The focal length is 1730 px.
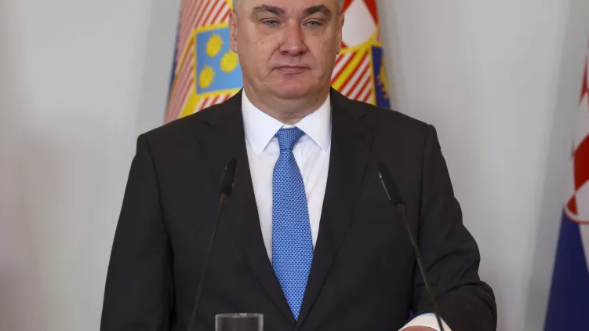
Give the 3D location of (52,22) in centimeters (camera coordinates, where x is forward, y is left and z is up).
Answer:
(612, 86, 51)

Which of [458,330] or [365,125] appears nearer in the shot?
[458,330]

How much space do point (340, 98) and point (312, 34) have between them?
304 millimetres

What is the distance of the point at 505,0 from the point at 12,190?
194 centimetres

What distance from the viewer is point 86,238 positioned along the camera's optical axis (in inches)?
242

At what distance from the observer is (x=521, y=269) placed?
20.9 ft

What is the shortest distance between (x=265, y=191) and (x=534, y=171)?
2.88 meters

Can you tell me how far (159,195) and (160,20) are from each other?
8.57 ft

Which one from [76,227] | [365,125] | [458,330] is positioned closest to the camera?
[458,330]

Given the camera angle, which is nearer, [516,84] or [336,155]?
[336,155]

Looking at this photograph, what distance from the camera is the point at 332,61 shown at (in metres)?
3.81

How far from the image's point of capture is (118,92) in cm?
617

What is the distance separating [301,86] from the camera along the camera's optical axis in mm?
3676

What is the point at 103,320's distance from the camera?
3.65 metres

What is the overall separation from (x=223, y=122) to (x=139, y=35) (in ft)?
8.10

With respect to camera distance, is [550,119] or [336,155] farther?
[550,119]

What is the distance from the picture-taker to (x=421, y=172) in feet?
12.4

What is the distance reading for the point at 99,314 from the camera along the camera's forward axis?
6.15 metres

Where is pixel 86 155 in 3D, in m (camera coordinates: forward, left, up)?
(6.12, 0.74, 0.03)

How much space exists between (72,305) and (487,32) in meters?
1.81

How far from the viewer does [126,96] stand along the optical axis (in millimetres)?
6172

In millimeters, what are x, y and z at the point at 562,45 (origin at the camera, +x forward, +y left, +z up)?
(6363, -984, 442)

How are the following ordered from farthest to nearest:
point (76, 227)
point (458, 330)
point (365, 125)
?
point (76, 227), point (365, 125), point (458, 330)
